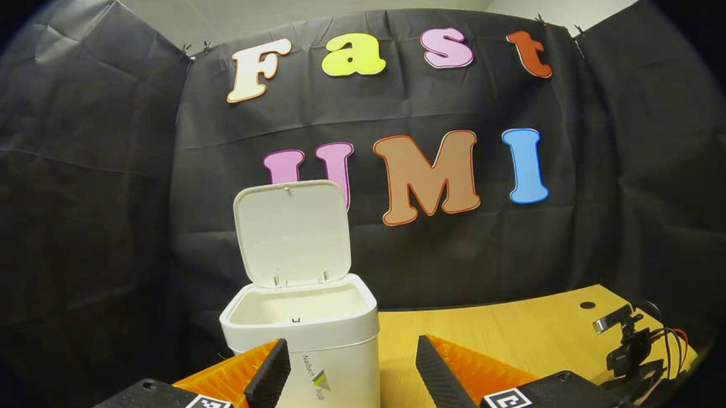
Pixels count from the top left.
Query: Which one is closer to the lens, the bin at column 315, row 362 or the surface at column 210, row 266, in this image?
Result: the bin at column 315, row 362
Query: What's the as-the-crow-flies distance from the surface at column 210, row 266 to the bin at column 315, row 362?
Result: 80.0 cm
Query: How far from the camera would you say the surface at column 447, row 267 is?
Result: 82.4 cm
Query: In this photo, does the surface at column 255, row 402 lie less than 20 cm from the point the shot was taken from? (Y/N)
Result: Y
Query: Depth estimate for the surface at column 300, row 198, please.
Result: 42.6 cm
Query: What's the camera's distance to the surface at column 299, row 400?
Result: 26.7 cm
